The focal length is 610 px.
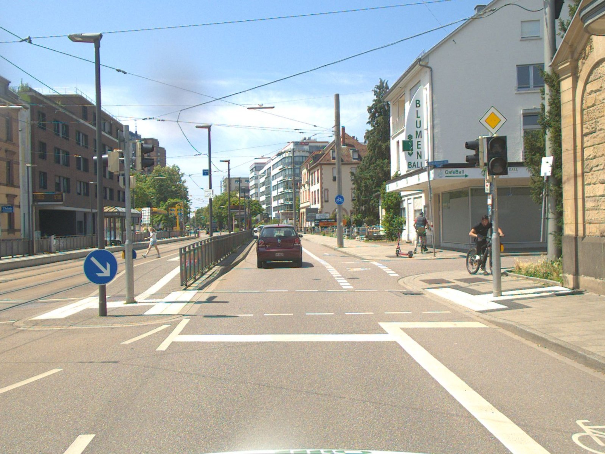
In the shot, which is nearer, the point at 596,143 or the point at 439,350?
the point at 439,350

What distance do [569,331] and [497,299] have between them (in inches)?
153

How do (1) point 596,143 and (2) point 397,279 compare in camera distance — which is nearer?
(1) point 596,143

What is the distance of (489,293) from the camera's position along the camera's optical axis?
42.3 ft

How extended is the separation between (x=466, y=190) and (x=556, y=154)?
64.0 feet

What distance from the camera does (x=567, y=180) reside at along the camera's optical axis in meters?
12.6

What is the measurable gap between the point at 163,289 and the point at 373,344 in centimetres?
813

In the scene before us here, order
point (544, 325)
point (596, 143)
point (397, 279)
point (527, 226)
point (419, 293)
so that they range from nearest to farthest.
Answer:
point (544, 325)
point (596, 143)
point (419, 293)
point (397, 279)
point (527, 226)

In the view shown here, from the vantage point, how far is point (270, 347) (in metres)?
7.84

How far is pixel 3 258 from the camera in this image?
30.1 meters

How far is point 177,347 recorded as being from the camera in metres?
7.69

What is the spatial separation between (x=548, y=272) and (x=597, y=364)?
7.60 metres

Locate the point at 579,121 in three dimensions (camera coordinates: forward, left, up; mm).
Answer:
(12208, -5501, 1998)

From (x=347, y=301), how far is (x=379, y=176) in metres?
52.1

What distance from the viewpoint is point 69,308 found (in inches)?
477

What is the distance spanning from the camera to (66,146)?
69179mm

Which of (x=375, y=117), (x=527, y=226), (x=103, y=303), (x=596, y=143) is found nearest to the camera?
(x=596, y=143)

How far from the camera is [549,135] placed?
15.1 meters

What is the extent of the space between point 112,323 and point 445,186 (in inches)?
944

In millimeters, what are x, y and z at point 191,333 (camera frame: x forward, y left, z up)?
(8842, 1611, -1476)

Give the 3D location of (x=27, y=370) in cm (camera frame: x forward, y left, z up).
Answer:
(669, 304, -151)

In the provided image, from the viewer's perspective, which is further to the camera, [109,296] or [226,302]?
[109,296]

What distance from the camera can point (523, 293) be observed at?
495 inches
